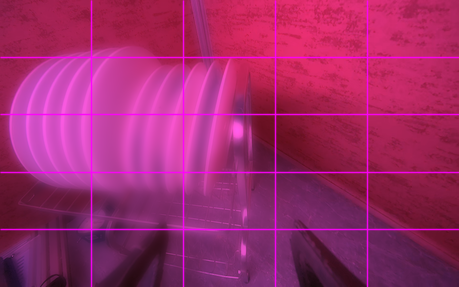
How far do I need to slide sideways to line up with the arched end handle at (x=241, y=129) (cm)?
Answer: Right: 1.7 centimeters
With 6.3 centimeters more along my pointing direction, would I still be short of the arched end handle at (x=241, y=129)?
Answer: Yes
